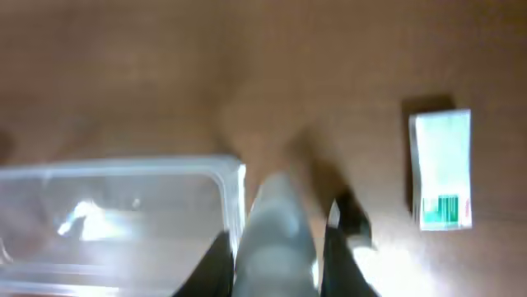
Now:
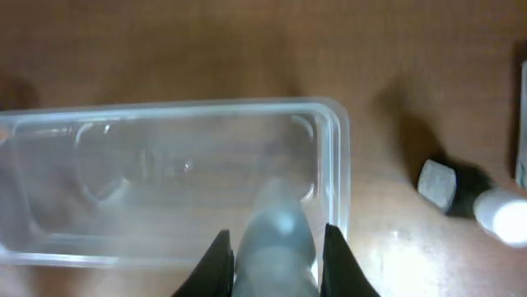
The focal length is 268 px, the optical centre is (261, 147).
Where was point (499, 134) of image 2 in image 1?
[396, 175]
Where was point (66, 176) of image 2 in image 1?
[38, 211]
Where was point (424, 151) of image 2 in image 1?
[332, 190]
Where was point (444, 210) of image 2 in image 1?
hidden
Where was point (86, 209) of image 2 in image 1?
[57, 239]
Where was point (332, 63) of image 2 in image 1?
[249, 116]
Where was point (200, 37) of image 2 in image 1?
[139, 96]
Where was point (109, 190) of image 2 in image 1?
[75, 223]
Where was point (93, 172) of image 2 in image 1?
[60, 208]
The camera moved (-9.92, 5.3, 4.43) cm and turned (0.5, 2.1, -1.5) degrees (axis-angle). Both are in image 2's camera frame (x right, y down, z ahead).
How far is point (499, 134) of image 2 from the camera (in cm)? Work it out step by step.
In image 1: (396, 175)
Lens distortion: small
Without the rotation = (396, 175) rotated by (-0.5, -2.1, 1.5) degrees = (383, 180)
Shift in x = 383 - 499 = -116 px
Pixels from centre = 383 - 261 = 122 px
Depth = (focal length × move right - pixels from centre × move ahead) / shift = (268 × (-9.92) - 122 × 4.43) / (-116) = (-2658.56 - 540.46) / (-116) = -3199.02 / (-116) = 27.6 cm
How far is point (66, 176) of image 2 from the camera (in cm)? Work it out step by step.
In image 1: (38, 211)
Lens distortion: small
Without the rotation = (38, 211) rotated by (-0.5, -2.1, 1.5) degrees = (19, 209)
Shift in x = 19 - 66 = -47 px
Pixels from centre = 19 - 261 = -242 px
Depth = (focal length × move right - pixels from centre × move ahead) / shift = (268 × (-9.92) - (-242) × 4.43) / (-47) = (-2658.56 - (-1072.06)) / (-47) = -1586.5 / (-47) = 33.8 cm
